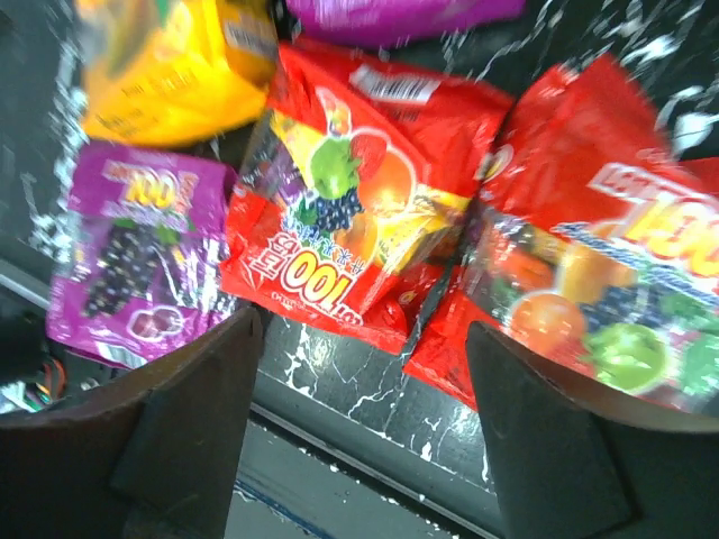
The surface at [151, 329] to the surface at [265, 112], how far?
~166 millimetres.
Does the surface at [265, 112] lie beyond 400 millimetres of the camera? (Y/N)
N.
So how far away from us is the surface at [556, 45] in this picture?
~251 millimetres.
Camera distance of the surface at [683, 316]?
~190 millimetres.
Estimate the distance between the camera and the surface at [151, 329].
~303 millimetres.
The surface at [442, 58] is how far from the camera?
~273 millimetres.
